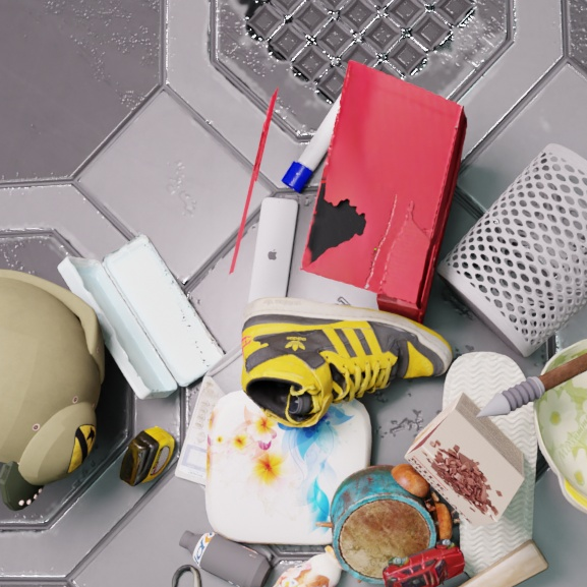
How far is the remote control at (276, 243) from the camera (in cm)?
113.6
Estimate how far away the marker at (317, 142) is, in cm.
113.4
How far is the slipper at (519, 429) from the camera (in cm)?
105.8
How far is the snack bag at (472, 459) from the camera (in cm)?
93.1
